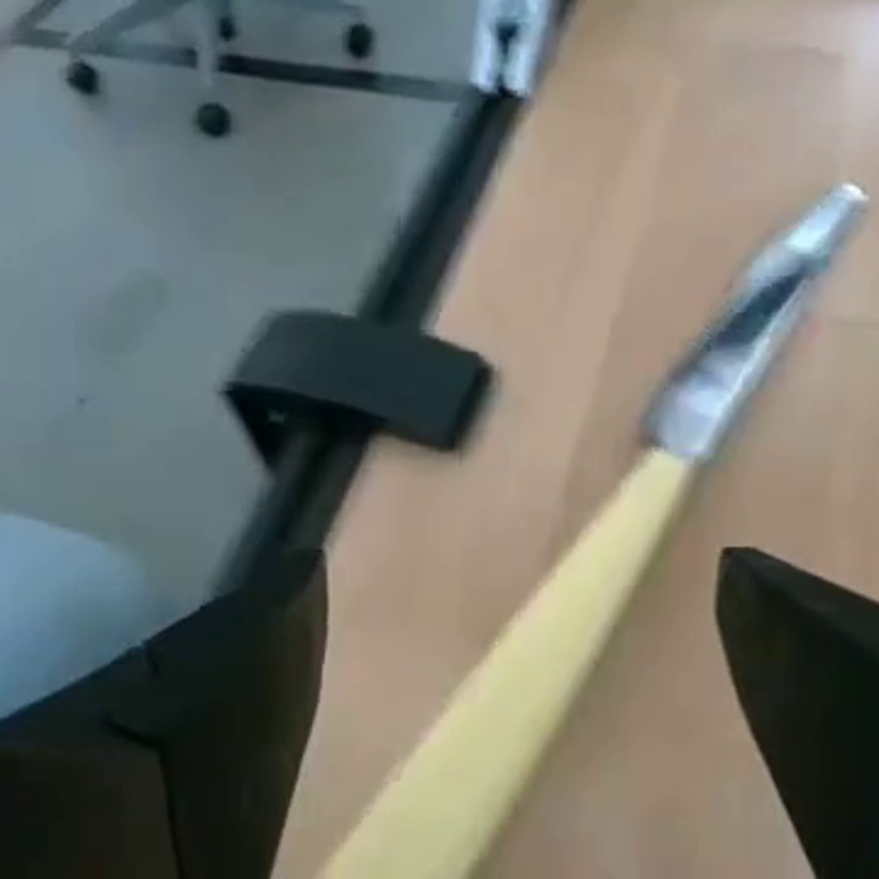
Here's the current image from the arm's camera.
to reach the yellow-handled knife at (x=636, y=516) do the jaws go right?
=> Yes
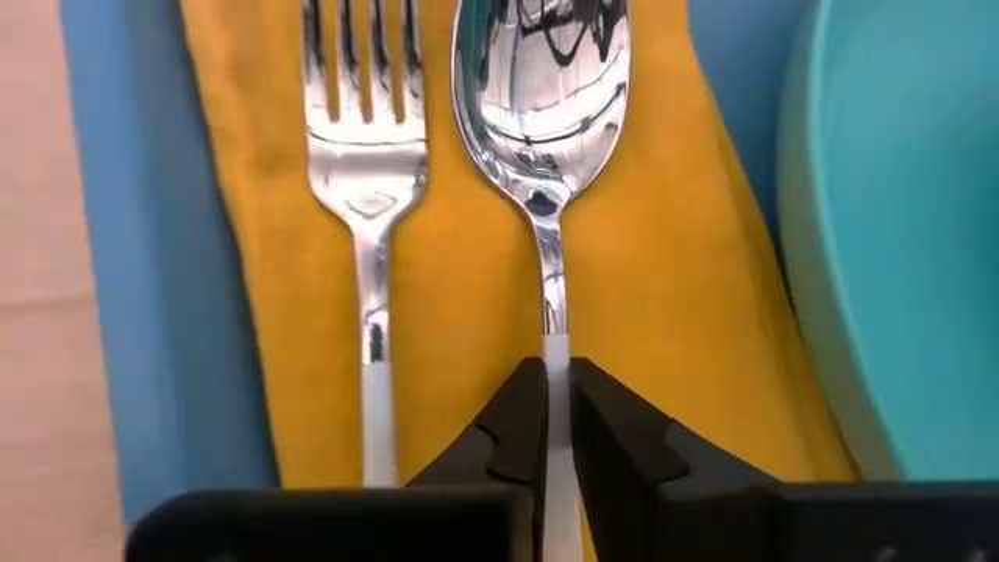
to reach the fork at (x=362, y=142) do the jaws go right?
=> No
